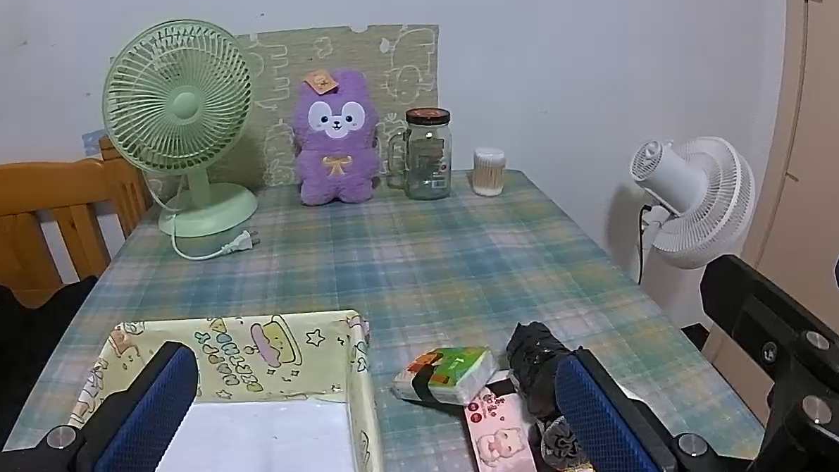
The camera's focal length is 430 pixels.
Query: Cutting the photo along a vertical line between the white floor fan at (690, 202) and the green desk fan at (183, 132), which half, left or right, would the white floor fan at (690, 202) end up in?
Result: right
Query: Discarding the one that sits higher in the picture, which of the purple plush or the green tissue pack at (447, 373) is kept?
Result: the green tissue pack
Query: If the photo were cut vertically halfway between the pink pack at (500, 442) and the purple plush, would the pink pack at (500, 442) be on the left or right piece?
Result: right
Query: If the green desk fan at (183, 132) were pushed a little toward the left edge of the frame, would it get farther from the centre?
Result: yes
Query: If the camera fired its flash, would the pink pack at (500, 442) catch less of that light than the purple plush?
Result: no
